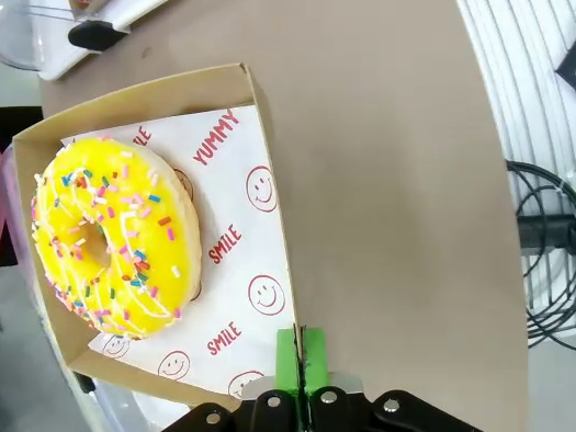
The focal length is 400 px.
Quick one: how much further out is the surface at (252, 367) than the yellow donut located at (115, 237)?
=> 1.0 in
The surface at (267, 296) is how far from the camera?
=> 6.3 in
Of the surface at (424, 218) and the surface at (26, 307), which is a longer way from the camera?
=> the surface at (26, 307)
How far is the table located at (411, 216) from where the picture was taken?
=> 14.9 in
